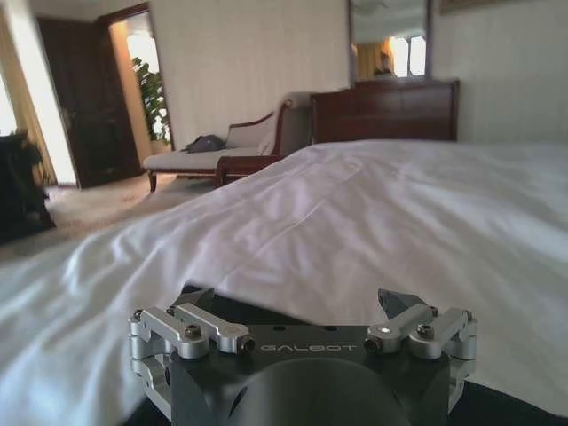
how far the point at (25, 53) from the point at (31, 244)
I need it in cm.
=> Taking depth into account, the point at (25, 53) and the point at (31, 244) are 260.6 cm apart.
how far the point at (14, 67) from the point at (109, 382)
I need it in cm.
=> Taking depth into account, the point at (14, 67) and the point at (109, 382) are 492.7 cm apart.
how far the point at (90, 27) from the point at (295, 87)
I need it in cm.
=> Taking depth into account, the point at (90, 27) and the point at (295, 87) are 280.0 cm apart.
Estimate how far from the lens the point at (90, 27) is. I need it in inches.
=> The distance between the lens and the point at (90, 27) is 166.8 in.
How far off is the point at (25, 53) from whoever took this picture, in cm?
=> The point at (25, 53) appears at a camera distance of 388.0 cm.
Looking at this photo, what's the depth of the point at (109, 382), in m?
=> The distance from the camera to the point at (109, 382) is 0.285 m.
